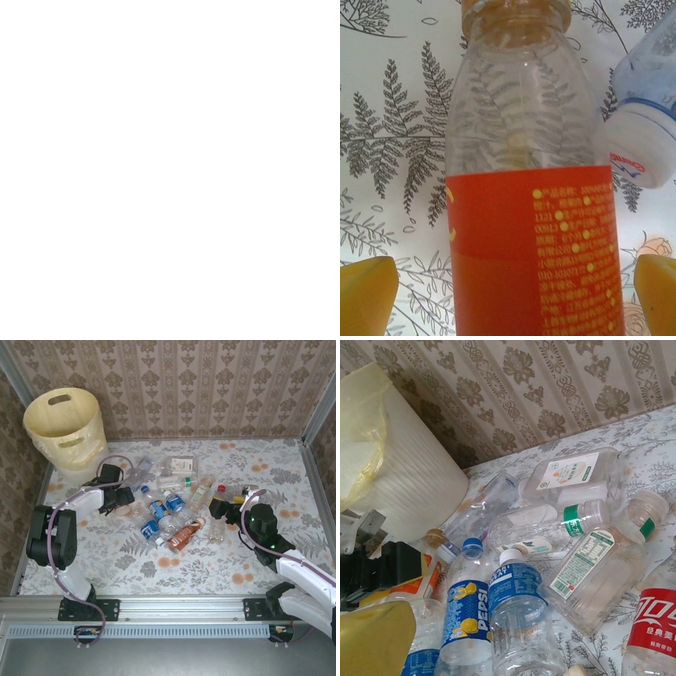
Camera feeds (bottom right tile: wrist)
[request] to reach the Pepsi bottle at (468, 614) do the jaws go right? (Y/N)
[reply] N
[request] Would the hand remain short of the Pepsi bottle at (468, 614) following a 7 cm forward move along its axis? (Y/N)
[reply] Y
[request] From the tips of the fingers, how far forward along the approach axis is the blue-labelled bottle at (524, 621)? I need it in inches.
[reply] 4.7 in
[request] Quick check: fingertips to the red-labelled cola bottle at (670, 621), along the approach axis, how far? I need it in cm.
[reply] 6.6 cm
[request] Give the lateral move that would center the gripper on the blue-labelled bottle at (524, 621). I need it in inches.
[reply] 0.8 in to the left
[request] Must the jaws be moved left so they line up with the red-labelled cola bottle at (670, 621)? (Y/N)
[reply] N
